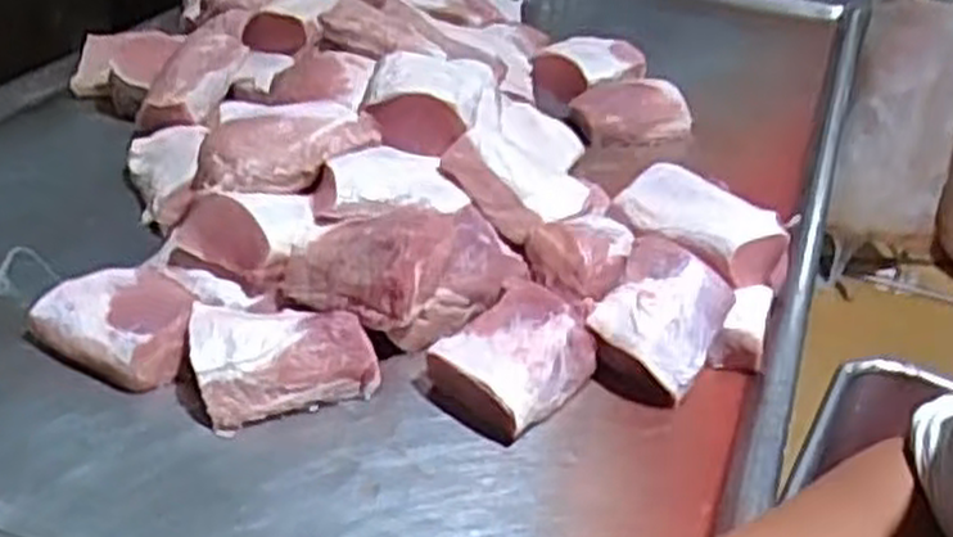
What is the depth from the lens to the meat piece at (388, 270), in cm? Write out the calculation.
Edges: (283, 275), (528, 275)
Actual size across the line of sight ≈ 24.5 cm
Apparent size = 528 − 283 = 245 px
Focal length ≈ 990 px
Distance from the camera = focal length × actual size / apparent size = 990 × 24.5 / 245 = 99.0 cm
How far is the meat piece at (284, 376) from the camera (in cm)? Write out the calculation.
Edges: (191, 367), (379, 367)
Actual size across the line of sight ≈ 17.7 cm
Apparent size = 379 − 191 = 188 px
Distance from the camera = focal length × actual size / apparent size = 990 × 17.7 / 188 = 93.2 cm
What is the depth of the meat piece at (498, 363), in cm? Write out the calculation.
Edges: (440, 407), (573, 305)
Actual size across the line of sight ≈ 16.0 cm
Apparent size = √((573 − 440)² + (407 − 305)²) = 168 px
Distance from the camera = focal length × actual size / apparent size = 990 × 16.0 / 168 = 94.3 cm
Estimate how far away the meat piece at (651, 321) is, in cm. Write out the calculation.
Edges: (699, 257), (613, 391)
Actual size across the line of sight ≈ 15.8 cm
Apparent size = √((699 − 613)² + (391 − 257)²) = 159 px
Distance from the camera = focal length × actual size / apparent size = 990 × 15.8 / 159 = 98.4 cm
